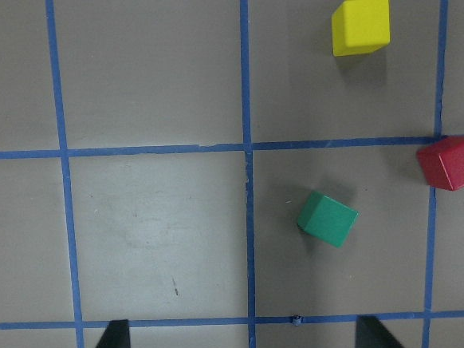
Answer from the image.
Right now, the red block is 381 millimeters from the gripper tips.
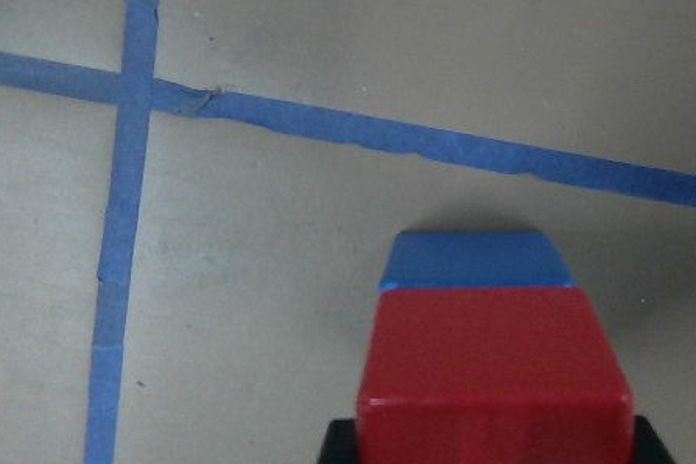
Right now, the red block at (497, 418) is 29 millimeters from the gripper tips.
